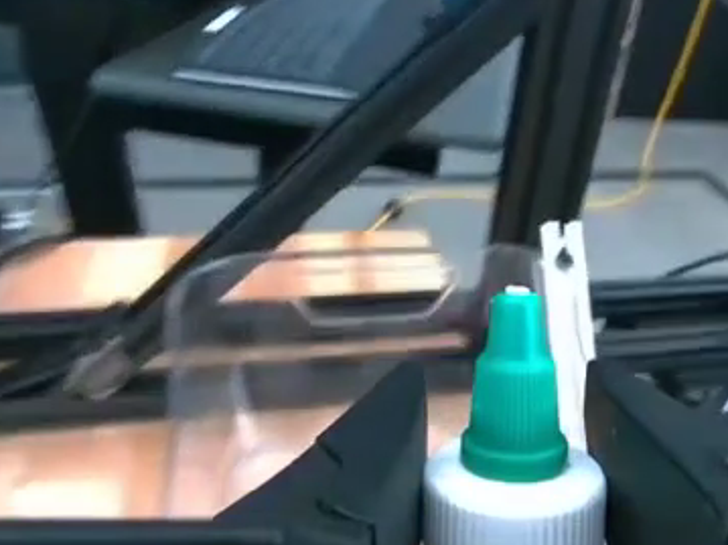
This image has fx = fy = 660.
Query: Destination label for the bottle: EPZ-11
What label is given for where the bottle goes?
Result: The bottle's destination label is EPZ-11.
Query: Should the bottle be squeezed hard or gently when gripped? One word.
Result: Gently
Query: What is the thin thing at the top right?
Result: A yellow cable
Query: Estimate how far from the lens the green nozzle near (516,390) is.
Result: 0.083 m
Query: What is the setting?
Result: An indoor workspace with black frames
